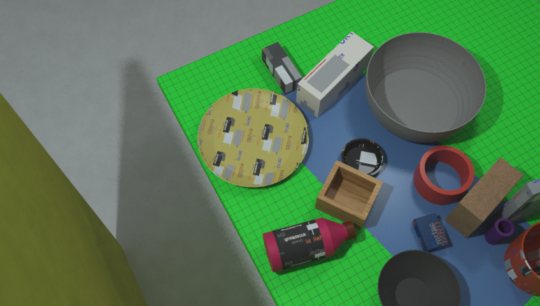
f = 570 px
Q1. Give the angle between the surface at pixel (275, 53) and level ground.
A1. 0 degrees

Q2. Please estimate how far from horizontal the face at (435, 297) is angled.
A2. 45 degrees

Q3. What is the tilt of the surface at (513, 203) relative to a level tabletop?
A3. 90 degrees

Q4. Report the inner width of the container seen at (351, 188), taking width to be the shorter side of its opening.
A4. 60 mm

